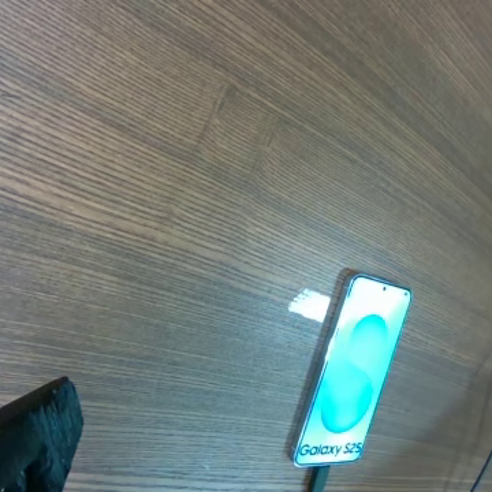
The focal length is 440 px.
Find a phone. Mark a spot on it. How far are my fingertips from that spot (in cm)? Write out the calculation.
Where the fingertips would meet: at (296, 404), depth ≈ 9.5 cm
Phone: at (372, 313), depth ≈ 33.1 cm
Forward = object depth − fingertip depth = 33.1 − 9.5 = 23.6 cm
Right of the fingertips ≈ 5.4 cm
Down from the fingertips ≈ 1.6 cm
Straight-line distance = √(forward² + right² + down²) = √(23.6² + 5.4² + 1.6²) = 24.3 cm
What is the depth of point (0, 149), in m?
0.19
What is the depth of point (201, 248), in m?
0.25
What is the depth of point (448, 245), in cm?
38.6
